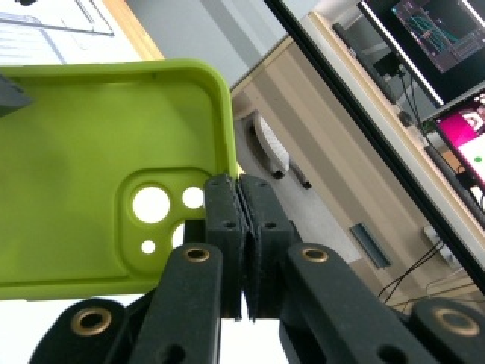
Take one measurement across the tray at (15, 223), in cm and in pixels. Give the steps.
Physical size: about 6.7 cm
Edges: (52, 65), (63, 297)
Apparent size = sqrt((63 - 52)^2 + (297 - 65)^2) = 232 px
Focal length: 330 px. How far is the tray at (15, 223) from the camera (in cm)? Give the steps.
Distance = focal length * physical size / apparent size = 330 * 6.7 / 232 = 9.5 cm
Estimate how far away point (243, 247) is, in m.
0.072
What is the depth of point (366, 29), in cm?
183.6
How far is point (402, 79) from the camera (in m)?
1.759
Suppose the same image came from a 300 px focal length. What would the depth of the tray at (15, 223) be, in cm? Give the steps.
Distance = focal length * physical size / apparent size = 300 * 6.7 / 232 = 8.7 cm
